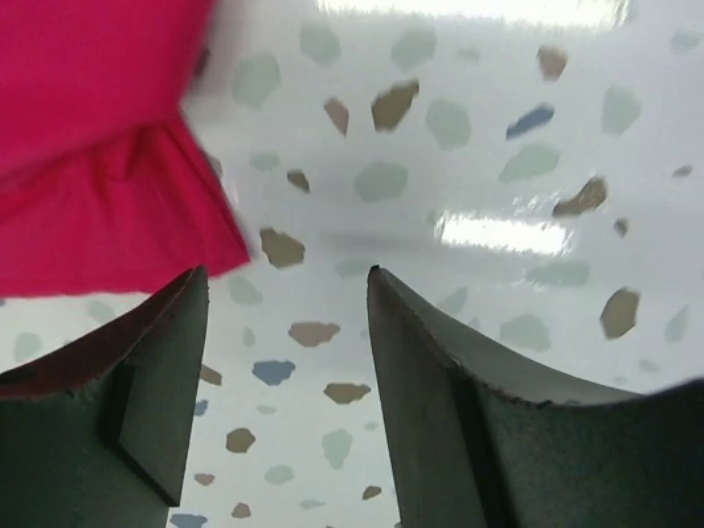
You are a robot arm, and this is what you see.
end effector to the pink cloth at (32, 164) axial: 6.4 cm
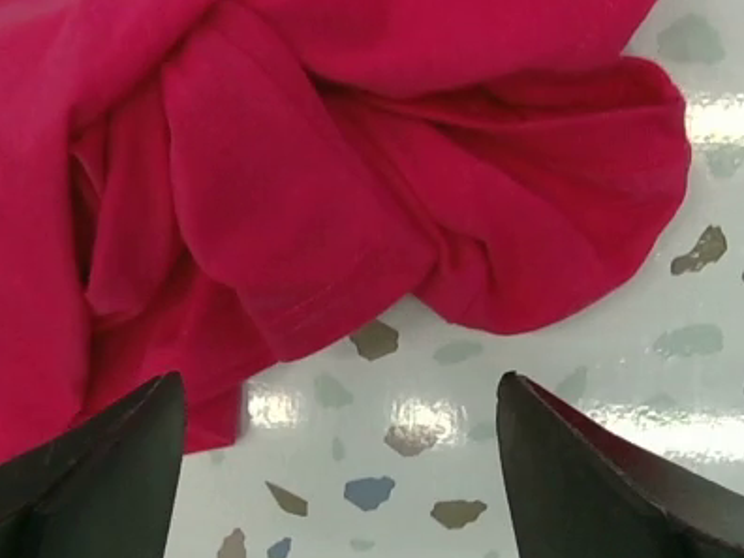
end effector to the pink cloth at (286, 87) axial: 9.3 cm
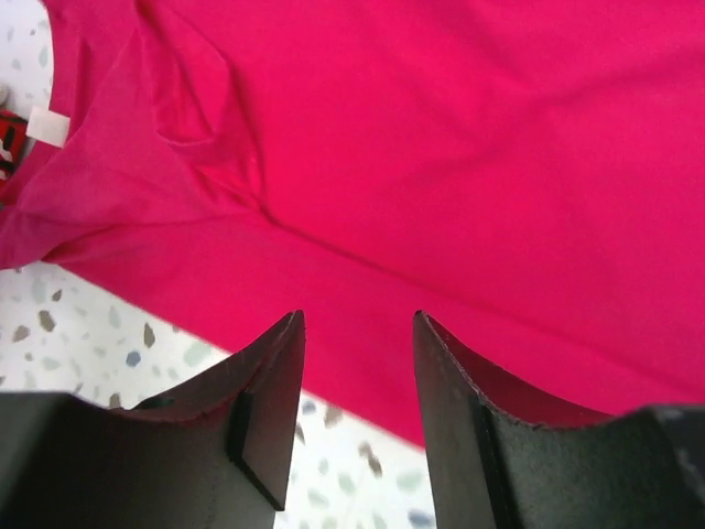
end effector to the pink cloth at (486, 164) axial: 13.3 cm
